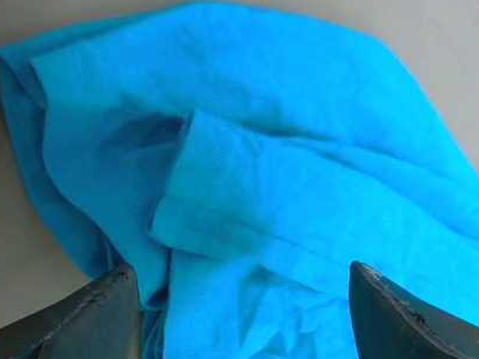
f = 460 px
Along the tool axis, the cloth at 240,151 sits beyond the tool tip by 5 centimetres.
